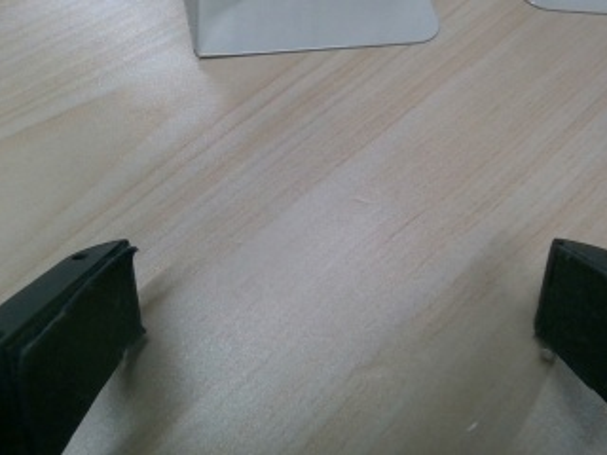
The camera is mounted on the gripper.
Estimate the camera's range to the spot at (203,163). Don't use digits.
=> five inches
Estimate the camera's range to the spot at (408,291). Don't use digits.
=> four inches
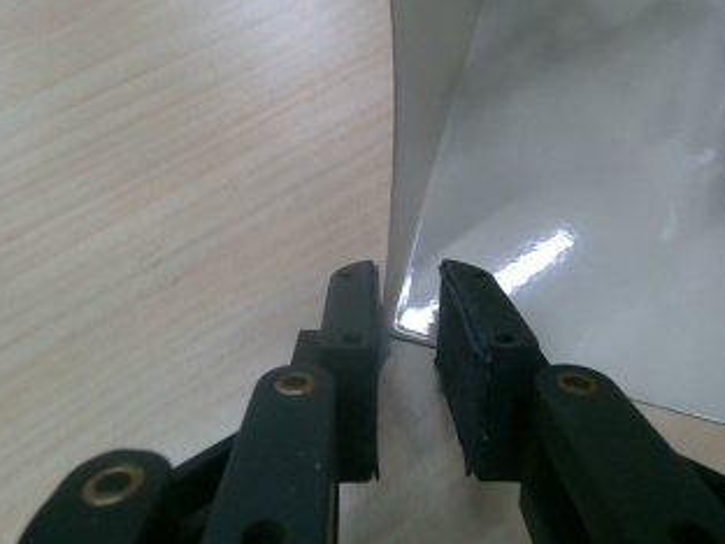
Estimate the camera's range to the spot at (252,66). Don't use digits.
=> six inches
Estimate the camera's range to the spot at (591,282). Don't use digits.
=> four inches
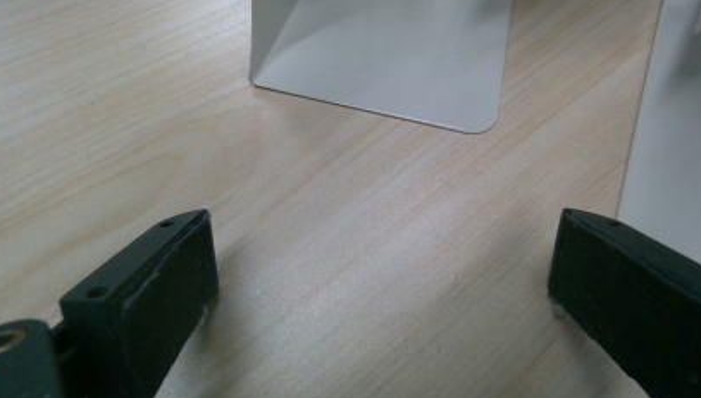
Estimate the camera's range to the spot at (112,149). Don't use digits.
=> five inches
Estimate the camera's range to the spot at (465,42). Don't use digits.
=> six inches
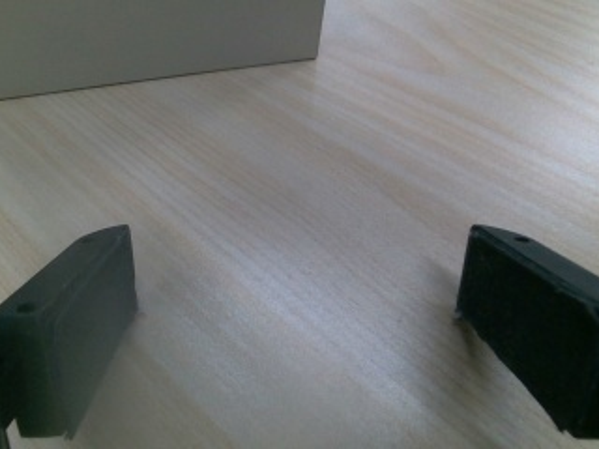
Estimate the camera's range to the spot at (289,163). Don't use digits.
=> five inches
Estimate the camera's range to the spot at (264,313). Don't use digits.
=> four inches
